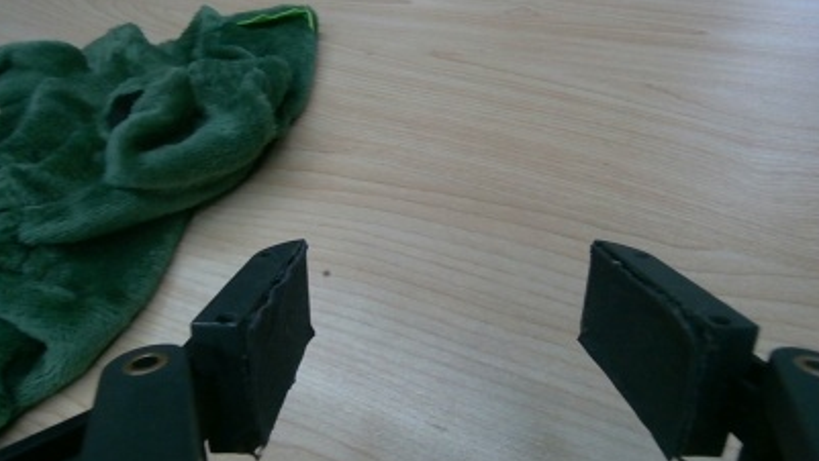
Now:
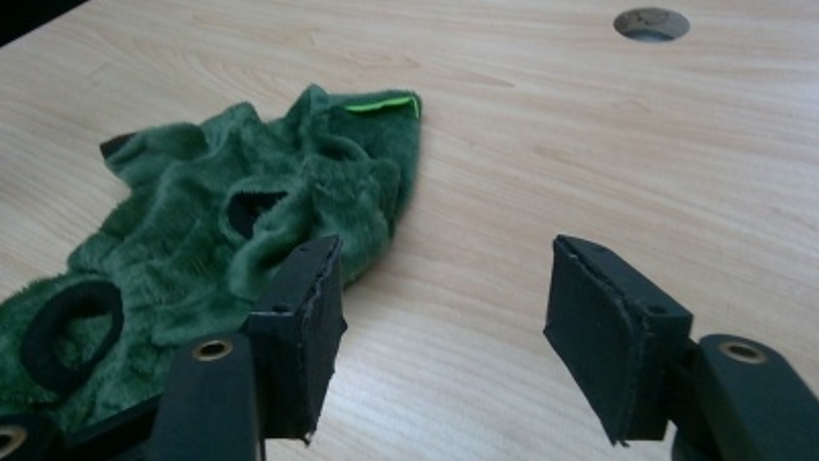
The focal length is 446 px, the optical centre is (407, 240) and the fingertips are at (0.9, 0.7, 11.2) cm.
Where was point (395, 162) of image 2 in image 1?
[285, 61]
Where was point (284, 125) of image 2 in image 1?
[176, 46]
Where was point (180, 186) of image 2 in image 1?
[53, 98]
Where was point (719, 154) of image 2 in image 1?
[601, 45]
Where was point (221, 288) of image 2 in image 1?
[98, 184]
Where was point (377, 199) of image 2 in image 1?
[261, 84]
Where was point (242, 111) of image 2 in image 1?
[126, 31]
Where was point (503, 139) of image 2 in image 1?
[399, 47]
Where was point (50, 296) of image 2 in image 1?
out of view
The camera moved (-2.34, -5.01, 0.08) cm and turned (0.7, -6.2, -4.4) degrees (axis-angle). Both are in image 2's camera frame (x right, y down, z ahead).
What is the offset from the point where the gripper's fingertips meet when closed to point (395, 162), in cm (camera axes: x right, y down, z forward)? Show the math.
Same point in image 1: (285, 61)
Lens distortion: small
Without the rotation = (285, 61) rotated by (-0.7, 6.2, 4.4) degrees = (349, 64)
Parallax in y = 64 - 162 = -98 px
Pixels from centre = 64 - 240 = -176 px
Depth = (focal length * move down - pixels from centre * move ahead) / parallax = (446 * (-5.01) - (-176) * 0.08) / (-98) = (-2234.46 - (-14.08)) / (-98) = -2220.38 / (-98) = 22.7 cm
Right of the camera = (x - centre x) * depth / focal length = (395 - 407) * 22.7 / 446 = -0.6 cm
Down from the camera = (y - centre y) * depth / focal length = (162 - 240) * 22.7 / 446 = -4.0 cm
Offset = (right, down, depth) - fingertips = (-0.6, -4.0, 22.7) - (0.9, 0.7, 11.2) = (-1.5, -4.7, 11.5) cm
Between the fingers? no
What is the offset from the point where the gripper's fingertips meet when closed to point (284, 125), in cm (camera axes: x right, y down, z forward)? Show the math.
Same point in image 1: (176, 46)
Lens distortion: small
Without the rotation = (176, 46) rotated by (-0.7, 6.2, 4.4) degrees = (249, 47)
Parallax in y = 47 - 125 = -78 px
Pixels from centre = 47 - 240 = -193 px
Depth = (focal length * move down - pixels from centre * move ahead) / parallax = (446 * (-5.01) - (-193) * 0.08) / (-78) = (-2234.46 - (-15.44)) / (-78) = -2219.02 / (-78) = 28.4 cm
Right of the camera = (x - centre x) * depth / focal length = (284 - 407) * 28.4 / 446 = -7.8 cm
Down from the camera = (y - centre y) * depth / focal length = (125 - 240) * 28.4 / 446 = -7.3 cm
Offset = (right, down, depth) - fingertips = (-7.8, -7.3, 28.4) - (0.9, 0.7, 11.2) = (-8.7, -8.0, 17.2) cm
Between the fingers? no
